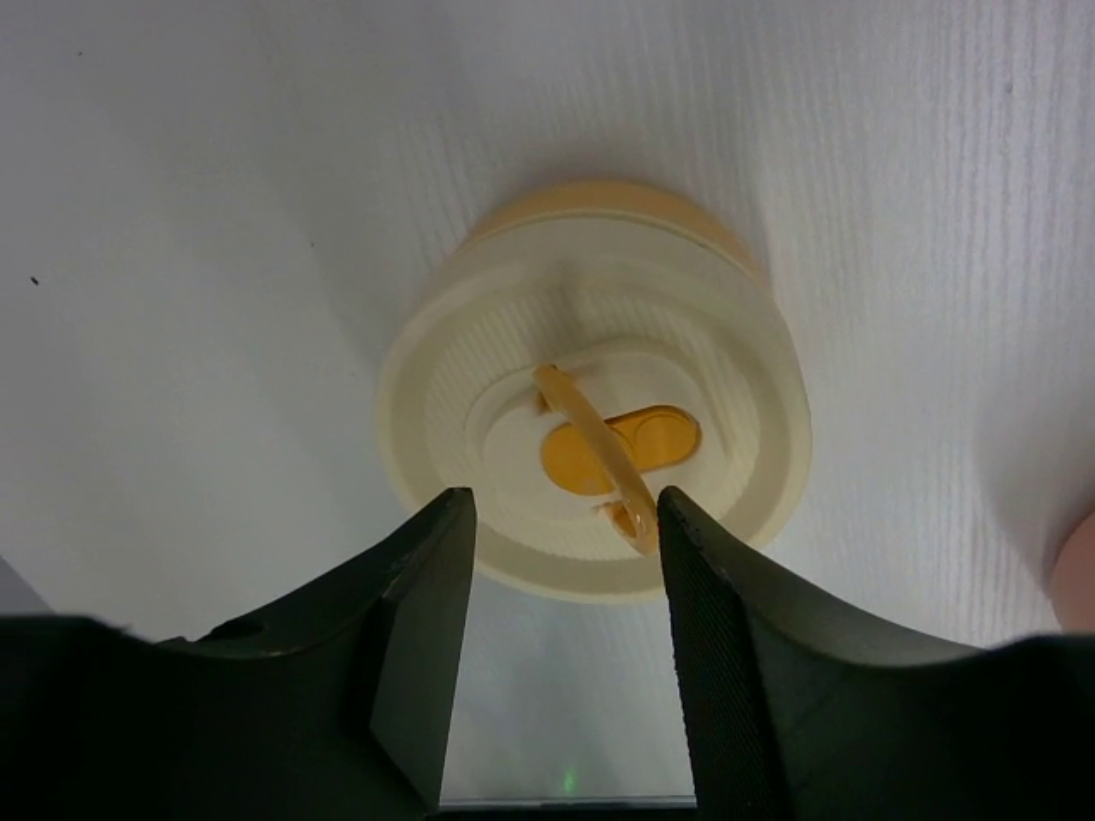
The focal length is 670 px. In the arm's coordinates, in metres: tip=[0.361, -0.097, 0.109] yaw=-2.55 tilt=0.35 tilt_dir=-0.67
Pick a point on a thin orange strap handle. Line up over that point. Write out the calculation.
Thin orange strap handle: at (599, 452)
Going straight down, the gripper lands at: (572, 436)
Error right in the picture ≈ 0.008 m
Error up in the picture ≈ 0.004 m
Picture right, in the arm's axes = (cos(yaw), sin(yaw)) = (cos(-2.55), sin(-2.55)) = (-0.830, -0.558)
Picture up, in the arm's axes = (-sin(yaw), cos(yaw)) = (0.558, -0.830)
Move = error right * picture right + error up * picture up = 0.008 * (-0.830, -0.558) + 0.004 * (0.558, -0.830) = (-0.004, -0.008) m
Target = tip + move = (0.361, -0.097) + (-0.004, -0.008) = (0.357, -0.105) m
Distance to move = sqrt((-0.004)^2 + (-0.008)^2) = 0.009 m
Lined up before moving (within 0.02 m)? 0.009 < 0.02, so yes
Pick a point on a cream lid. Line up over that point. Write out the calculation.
Cream lid: at (515, 342)
Going straight down, the gripper lands at: (572, 436)
Error right in the picture ≈ -0.014 m
Error up in the picture ≈ 0.024 m
Picture right, in the arm's axes = (cos(yaw), sin(yaw)) = (cos(-2.55), sin(-2.55)) = (-0.830, -0.558)
Picture up, in the arm's axes = (-sin(yaw), cos(yaw)) = (0.558, -0.830)
Move = error right * picture right + error up * picture up = -0.014 * (-0.830, -0.558) + 0.024 * (0.558, -0.830) = (0.025, -0.012) m
Target = tip + move = (0.361, -0.097) + (0.025, -0.012) = (0.386, -0.109) m
Distance to move = sqrt(0.025^2 + (-0.012)^2) = 0.028 m
Lined up before moving (within 0.02 m)? 0.028 >= 0.02, so no
